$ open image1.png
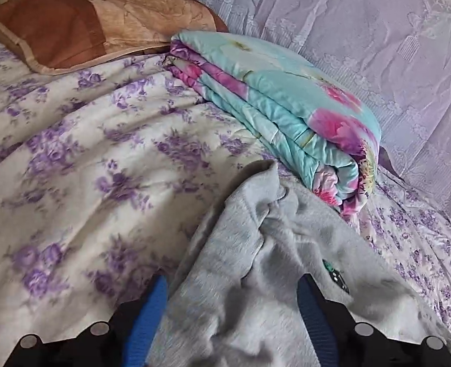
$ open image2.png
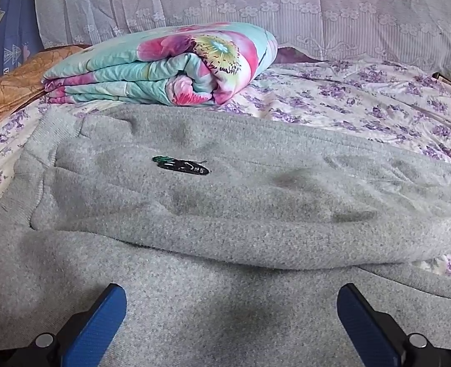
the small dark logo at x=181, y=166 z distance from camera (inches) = 8
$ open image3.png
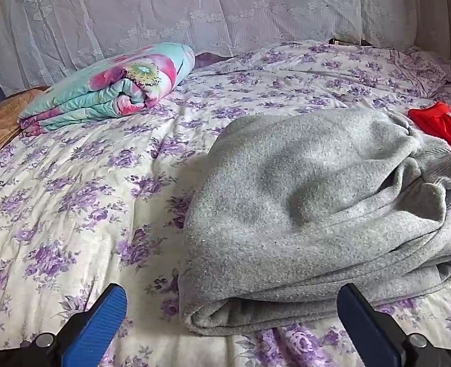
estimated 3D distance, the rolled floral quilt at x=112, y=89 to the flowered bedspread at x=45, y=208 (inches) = 13
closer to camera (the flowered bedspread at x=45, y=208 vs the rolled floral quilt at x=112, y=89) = flowered bedspread
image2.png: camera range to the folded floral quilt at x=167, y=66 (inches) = 14
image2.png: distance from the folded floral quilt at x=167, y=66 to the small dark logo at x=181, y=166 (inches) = 10
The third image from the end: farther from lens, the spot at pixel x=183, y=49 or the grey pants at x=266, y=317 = spot at pixel x=183, y=49
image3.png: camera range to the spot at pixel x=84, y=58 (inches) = 32
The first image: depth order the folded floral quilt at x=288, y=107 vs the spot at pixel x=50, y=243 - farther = folded floral quilt at x=288, y=107
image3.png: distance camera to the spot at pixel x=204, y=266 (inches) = 5
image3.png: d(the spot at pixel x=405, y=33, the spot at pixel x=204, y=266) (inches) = 41
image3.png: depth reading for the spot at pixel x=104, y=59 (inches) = 33
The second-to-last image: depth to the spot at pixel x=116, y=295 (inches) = 4
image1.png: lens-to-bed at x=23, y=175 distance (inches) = 7
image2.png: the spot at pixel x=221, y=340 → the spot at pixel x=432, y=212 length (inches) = 9
